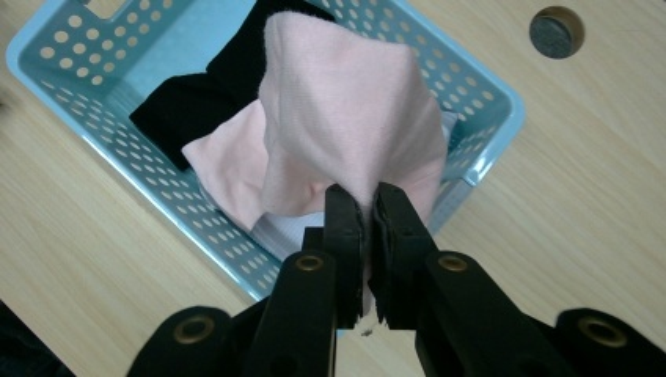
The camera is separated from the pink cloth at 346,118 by 0.094 meters.
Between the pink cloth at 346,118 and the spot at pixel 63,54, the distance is 0.272 meters.
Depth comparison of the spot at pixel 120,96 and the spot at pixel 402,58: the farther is the spot at pixel 120,96.
